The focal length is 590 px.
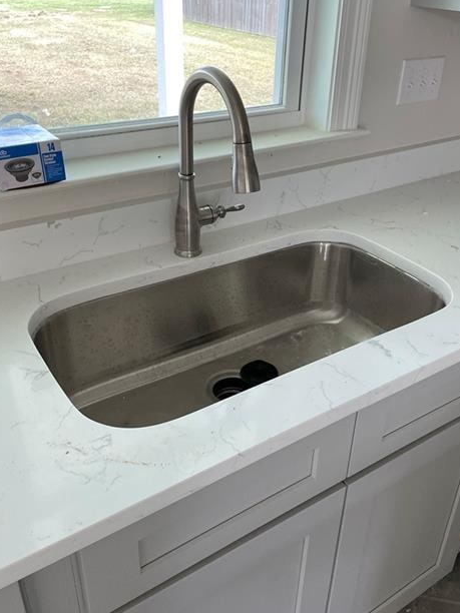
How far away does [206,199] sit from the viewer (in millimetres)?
1237

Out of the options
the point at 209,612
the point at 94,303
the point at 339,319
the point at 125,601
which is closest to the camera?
the point at 125,601

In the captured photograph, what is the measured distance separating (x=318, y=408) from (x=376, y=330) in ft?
1.79

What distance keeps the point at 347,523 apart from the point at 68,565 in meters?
0.51

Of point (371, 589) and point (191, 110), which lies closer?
point (191, 110)

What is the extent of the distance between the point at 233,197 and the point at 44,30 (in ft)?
1.55

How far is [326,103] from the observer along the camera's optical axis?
1347 millimetres

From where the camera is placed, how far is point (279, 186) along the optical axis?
4.34 ft

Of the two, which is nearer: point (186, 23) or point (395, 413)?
point (395, 413)

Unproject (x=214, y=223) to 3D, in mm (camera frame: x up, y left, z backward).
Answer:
(176, 32, -1267)

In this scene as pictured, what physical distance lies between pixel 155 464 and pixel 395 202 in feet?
3.26

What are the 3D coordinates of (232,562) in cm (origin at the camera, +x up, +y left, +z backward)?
(-37, 0, -87)

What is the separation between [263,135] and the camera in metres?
1.33

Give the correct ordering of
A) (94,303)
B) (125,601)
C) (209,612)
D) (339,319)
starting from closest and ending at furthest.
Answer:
(125,601)
(209,612)
(94,303)
(339,319)

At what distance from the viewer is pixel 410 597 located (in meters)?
1.39

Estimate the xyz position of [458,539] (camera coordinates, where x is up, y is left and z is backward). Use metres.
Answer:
(-0.55, -0.54, -1.39)

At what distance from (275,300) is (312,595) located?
59 centimetres

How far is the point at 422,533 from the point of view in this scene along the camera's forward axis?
126 cm

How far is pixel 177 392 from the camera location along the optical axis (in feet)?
3.80

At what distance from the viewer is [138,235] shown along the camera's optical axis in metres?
1.19

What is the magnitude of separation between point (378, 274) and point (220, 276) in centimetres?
33

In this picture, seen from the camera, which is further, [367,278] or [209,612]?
[367,278]

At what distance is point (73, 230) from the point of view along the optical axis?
1.11 metres
